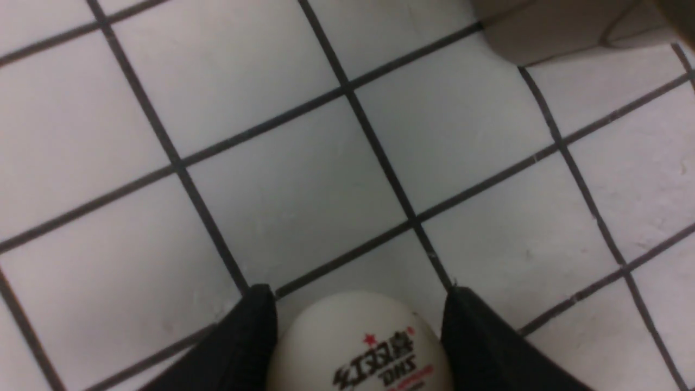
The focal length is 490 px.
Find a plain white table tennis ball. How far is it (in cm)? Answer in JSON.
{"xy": [358, 345], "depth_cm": 9.2}
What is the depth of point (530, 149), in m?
0.138
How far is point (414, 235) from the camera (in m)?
0.131
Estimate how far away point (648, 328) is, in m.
0.140
